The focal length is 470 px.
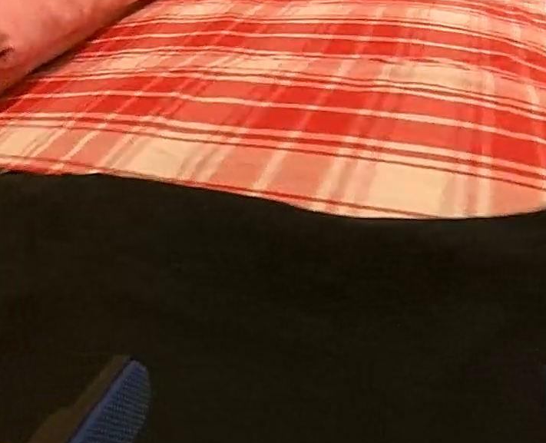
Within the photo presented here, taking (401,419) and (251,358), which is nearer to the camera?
(401,419)

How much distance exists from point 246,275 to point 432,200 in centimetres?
11.7

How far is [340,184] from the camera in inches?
10.59

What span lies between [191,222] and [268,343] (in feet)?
0.222

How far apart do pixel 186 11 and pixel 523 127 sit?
48.7 centimetres

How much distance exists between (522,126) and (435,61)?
0.410 feet

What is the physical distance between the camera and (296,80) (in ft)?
1.287

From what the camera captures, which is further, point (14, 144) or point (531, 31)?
point (531, 31)

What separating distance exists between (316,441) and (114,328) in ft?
0.305

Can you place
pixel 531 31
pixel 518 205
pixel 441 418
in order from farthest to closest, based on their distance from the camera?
1. pixel 531 31
2. pixel 518 205
3. pixel 441 418

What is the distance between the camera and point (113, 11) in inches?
23.29

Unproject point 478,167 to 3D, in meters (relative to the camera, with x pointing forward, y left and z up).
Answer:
(0.268, -0.126, 0.034)

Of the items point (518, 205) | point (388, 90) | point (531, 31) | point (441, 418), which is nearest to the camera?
point (441, 418)

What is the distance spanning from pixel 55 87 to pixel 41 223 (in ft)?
1.048

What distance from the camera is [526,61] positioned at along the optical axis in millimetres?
394

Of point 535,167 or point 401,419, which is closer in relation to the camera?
point 401,419

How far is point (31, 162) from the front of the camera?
34.5 cm

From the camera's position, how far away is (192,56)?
47.1cm

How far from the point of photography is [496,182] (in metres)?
0.255

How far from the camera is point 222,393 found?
0.165m

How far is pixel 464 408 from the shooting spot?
0.478ft

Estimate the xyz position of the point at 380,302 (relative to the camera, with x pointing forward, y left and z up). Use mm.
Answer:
(184, -43, -33)

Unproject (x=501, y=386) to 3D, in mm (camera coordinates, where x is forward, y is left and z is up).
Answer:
(148, -81, -60)
